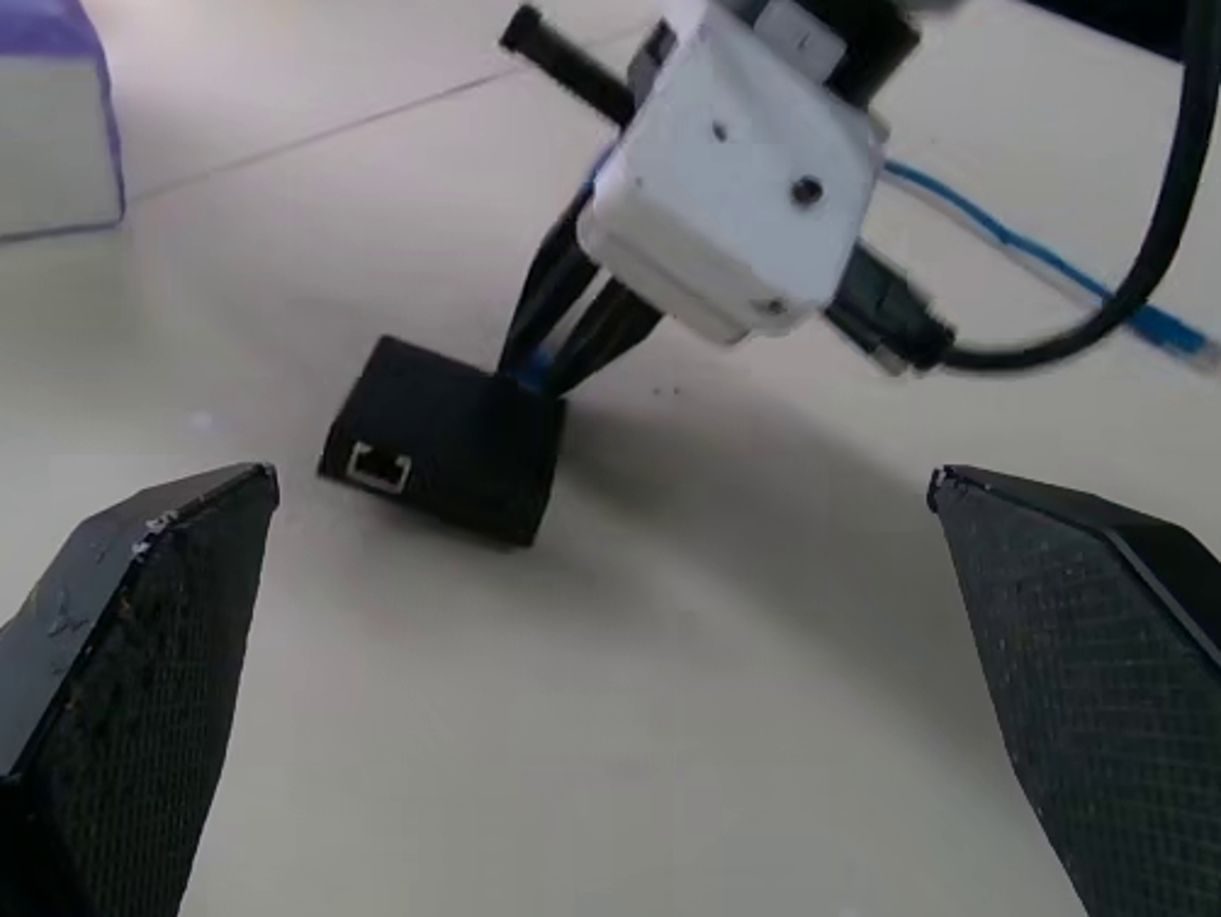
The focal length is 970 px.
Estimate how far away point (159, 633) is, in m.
0.07
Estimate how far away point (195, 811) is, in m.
0.08
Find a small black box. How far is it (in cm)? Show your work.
Location: (434, 434)
Opposite edges: (347, 405), (553, 477)
Apparent size = sqrt((553 - 347)^2 + (477 - 405)^2) = 218 px
Real size: about 5.3 cm
Distance from the camera = focal length * real size / apparent size = 970 * 5.3 / 218 = 23.6 cm
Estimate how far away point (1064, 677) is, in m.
0.08
